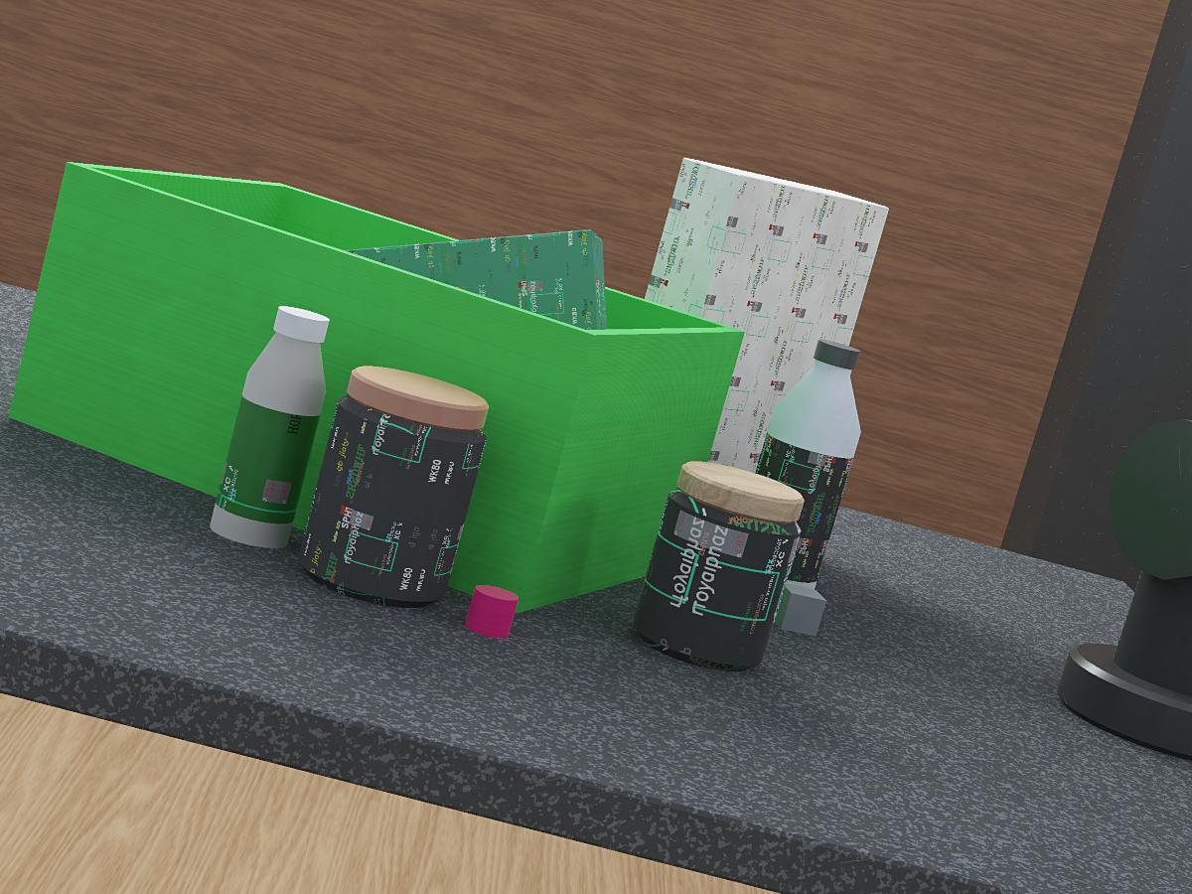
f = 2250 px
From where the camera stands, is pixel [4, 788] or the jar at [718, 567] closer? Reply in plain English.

The jar at [718, 567] is nearer the lens.

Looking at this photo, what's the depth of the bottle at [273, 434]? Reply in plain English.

Its depth is about 1.29 m.

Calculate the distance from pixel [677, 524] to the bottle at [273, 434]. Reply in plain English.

Roughly 0.24 m in a straight line.

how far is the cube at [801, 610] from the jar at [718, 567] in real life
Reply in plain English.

Just about 0.18 m.

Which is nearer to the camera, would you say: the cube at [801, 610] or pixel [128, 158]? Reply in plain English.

The cube at [801, 610] is the nearer one.

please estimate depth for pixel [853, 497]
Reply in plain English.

It's about 4.37 m away.

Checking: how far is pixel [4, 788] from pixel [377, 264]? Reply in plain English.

Around 1.44 m, point to point.

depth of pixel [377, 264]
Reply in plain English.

It's about 1.34 m away.

